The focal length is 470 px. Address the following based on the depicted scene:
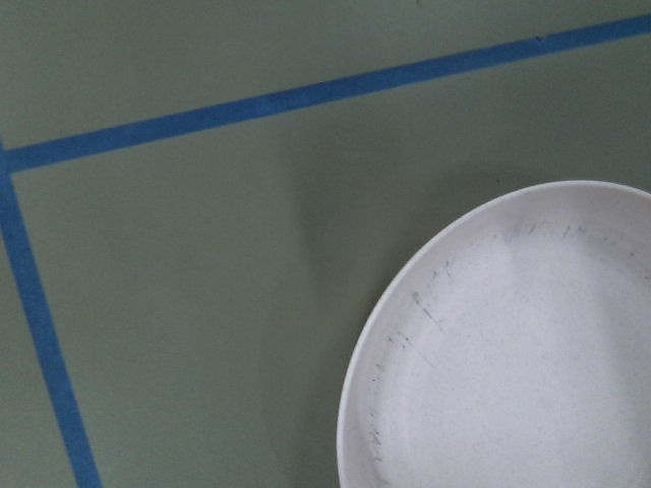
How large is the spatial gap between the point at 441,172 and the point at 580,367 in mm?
126

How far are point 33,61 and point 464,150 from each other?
0.20m

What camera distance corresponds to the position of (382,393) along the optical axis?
0.749ft

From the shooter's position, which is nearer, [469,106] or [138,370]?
[138,370]

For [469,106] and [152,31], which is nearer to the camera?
[152,31]

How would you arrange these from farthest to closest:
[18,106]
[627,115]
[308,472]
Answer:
[627,115]
[308,472]
[18,106]

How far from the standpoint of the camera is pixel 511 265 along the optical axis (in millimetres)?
239

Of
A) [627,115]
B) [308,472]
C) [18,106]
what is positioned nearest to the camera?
[18,106]

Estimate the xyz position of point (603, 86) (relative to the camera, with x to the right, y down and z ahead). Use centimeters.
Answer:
(14.8, -8.6, 25.2)

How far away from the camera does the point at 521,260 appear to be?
9.41 inches

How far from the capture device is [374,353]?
0.727 feet

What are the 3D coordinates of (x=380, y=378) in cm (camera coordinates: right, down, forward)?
(2.6, 6.3, 22.7)

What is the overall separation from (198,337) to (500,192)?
0.552ft

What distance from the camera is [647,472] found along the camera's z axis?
249mm

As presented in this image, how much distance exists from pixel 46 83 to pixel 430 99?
0.18 m

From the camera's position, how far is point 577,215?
231mm

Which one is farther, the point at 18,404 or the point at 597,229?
the point at 597,229

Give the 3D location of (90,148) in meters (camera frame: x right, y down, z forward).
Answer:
(-0.106, -0.044, 0.212)

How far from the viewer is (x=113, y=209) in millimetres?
215

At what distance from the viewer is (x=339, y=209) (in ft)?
0.76

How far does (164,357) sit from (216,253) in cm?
5.4

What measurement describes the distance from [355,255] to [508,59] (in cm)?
12.8

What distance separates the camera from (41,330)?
0.694ft
